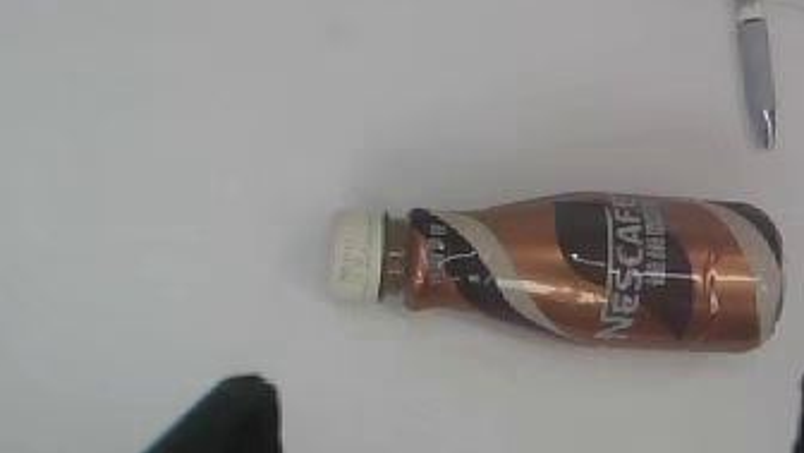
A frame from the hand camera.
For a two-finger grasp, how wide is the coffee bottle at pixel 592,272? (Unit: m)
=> 0.05 m.
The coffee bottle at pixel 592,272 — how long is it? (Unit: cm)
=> 16 cm.
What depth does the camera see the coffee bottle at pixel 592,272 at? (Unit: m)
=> 0.41 m.
